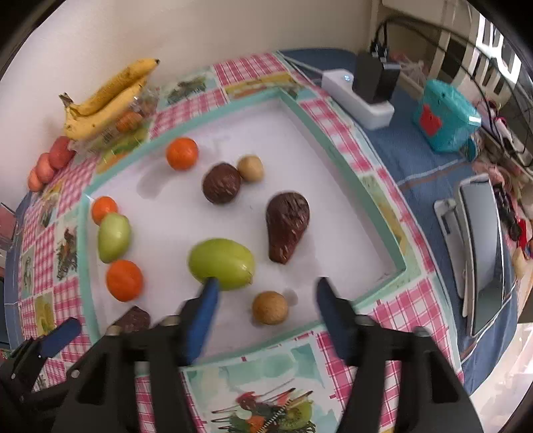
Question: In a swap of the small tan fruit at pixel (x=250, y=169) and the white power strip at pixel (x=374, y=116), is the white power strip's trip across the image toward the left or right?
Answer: left

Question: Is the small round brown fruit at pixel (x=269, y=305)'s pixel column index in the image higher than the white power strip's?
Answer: no

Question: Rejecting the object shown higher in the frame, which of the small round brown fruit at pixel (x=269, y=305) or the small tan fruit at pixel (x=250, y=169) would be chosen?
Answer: the small round brown fruit

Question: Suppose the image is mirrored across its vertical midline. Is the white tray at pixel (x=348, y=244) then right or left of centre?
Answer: left

